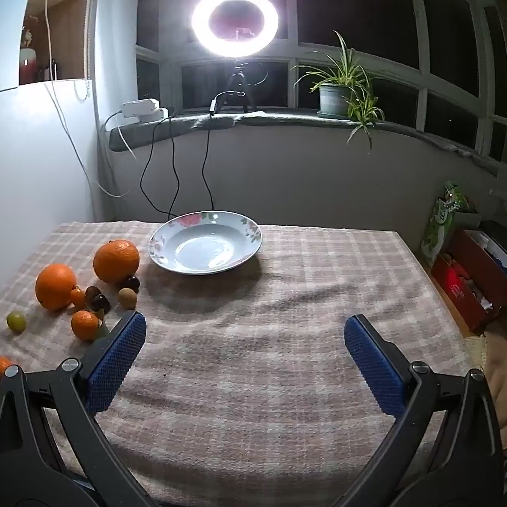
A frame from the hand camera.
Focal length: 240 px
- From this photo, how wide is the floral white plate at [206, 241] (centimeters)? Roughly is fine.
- 18 cm
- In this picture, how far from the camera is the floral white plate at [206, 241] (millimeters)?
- 409 mm
